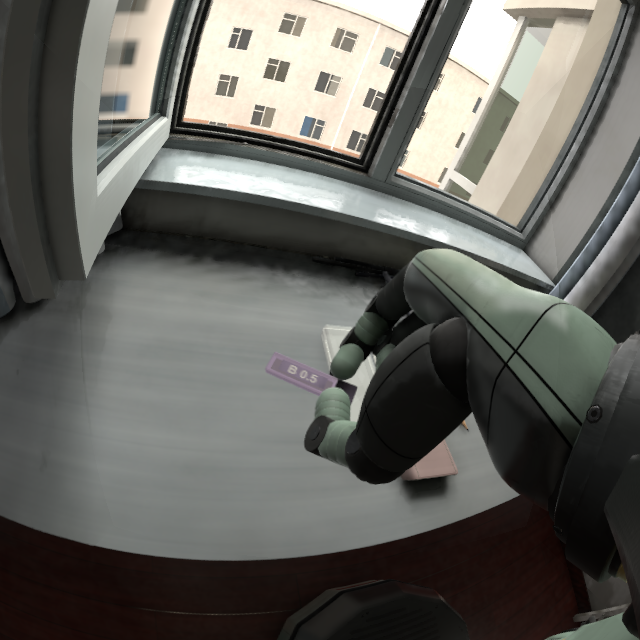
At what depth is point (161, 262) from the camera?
1.430ft

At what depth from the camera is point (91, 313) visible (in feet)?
1.062

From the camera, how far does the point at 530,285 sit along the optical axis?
0.747 meters

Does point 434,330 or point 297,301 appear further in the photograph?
point 297,301

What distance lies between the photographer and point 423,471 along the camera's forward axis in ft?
0.962

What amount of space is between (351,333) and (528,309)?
0.444ft

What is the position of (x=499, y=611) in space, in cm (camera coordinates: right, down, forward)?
(73.6, 119.6, 67.6)

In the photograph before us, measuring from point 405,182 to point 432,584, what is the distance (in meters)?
1.323

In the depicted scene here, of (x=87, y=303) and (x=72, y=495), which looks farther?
(x=87, y=303)

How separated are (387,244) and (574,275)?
1.893ft

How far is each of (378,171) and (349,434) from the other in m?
0.655

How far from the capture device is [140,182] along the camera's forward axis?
0.389 metres

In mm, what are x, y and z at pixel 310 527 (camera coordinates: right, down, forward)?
(-9, 196, 242)

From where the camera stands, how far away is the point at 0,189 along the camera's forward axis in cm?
18.1

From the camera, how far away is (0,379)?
208 mm

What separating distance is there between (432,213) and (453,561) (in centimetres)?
124.4

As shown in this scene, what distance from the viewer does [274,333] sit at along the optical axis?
1.339 ft

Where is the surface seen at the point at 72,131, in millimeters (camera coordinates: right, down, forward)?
(-142, -108, 110)

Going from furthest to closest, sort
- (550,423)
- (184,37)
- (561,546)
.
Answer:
(561,546)
(184,37)
(550,423)

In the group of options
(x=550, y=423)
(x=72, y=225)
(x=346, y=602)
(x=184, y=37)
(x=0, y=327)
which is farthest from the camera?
(x=346, y=602)

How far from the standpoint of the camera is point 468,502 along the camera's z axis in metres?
0.300

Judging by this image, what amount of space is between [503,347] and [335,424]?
0.096 metres

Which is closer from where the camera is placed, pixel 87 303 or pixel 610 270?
pixel 87 303
